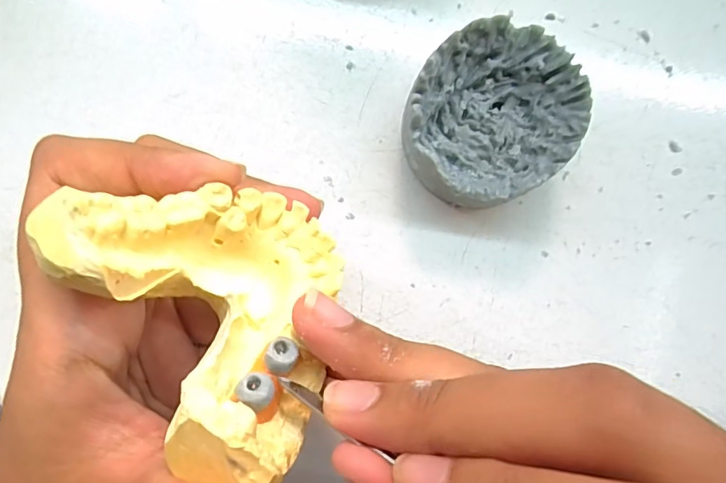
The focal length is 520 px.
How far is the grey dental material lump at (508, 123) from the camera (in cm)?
16.1
